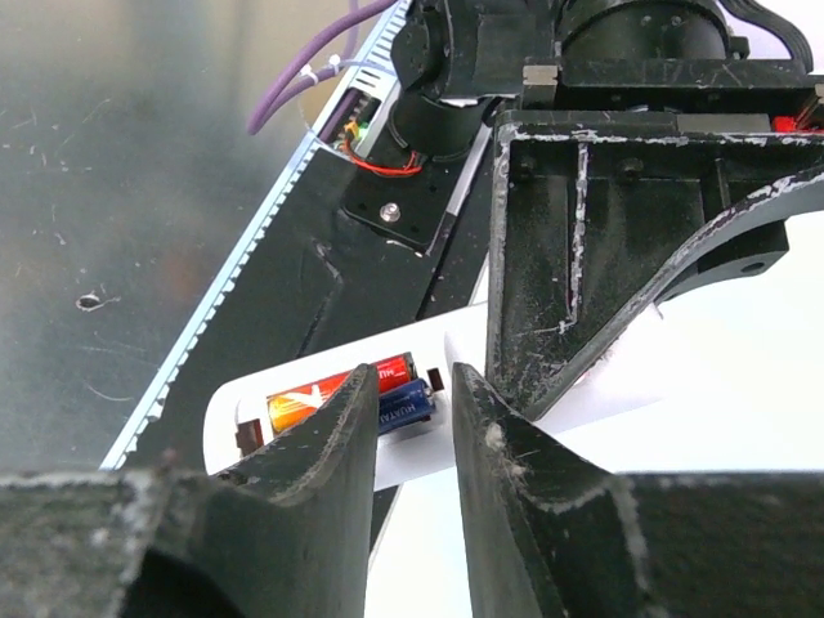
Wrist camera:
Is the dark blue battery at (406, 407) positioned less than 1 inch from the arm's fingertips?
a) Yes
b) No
a)
